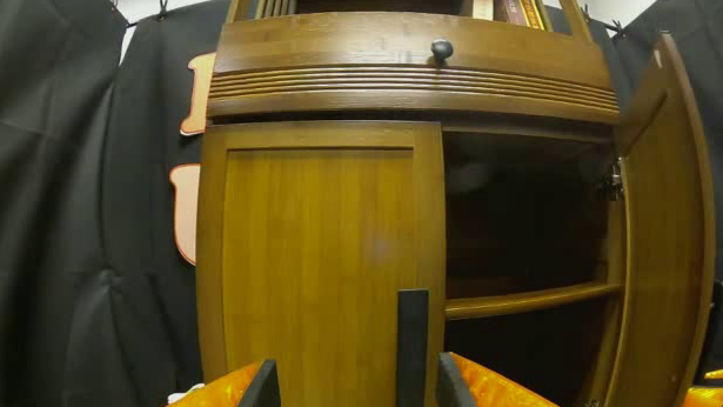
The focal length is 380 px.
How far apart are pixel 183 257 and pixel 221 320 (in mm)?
689

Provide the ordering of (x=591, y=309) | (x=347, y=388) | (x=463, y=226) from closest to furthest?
1. (x=347, y=388)
2. (x=591, y=309)
3. (x=463, y=226)

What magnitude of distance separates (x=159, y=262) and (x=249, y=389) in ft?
3.348

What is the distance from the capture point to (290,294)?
1.135 feet

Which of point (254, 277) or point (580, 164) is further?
point (580, 164)

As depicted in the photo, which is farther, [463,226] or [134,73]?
[134,73]

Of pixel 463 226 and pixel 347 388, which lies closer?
pixel 347 388

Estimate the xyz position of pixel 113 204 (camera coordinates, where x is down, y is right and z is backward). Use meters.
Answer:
(0.005, -0.750, -0.959)

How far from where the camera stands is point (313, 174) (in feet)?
1.180

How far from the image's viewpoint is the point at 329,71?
36.7 cm

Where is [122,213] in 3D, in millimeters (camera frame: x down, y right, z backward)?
(37, -715, -963)

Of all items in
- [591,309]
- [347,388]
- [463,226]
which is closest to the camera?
[347,388]

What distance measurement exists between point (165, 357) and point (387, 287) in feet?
3.158

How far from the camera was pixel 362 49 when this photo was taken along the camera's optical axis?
0.370 meters

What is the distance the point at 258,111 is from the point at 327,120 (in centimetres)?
7.3

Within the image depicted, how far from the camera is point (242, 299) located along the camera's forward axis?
34.6cm

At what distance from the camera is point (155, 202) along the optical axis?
0.980 m

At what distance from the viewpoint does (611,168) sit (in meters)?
0.427

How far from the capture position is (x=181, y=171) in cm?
95.1

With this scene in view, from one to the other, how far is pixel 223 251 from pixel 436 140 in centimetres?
24.6

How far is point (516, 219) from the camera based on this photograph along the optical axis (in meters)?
0.712

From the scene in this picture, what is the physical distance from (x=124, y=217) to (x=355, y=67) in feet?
3.108

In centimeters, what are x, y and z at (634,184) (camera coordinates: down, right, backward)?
(-2.6, 34.5, -38.4)
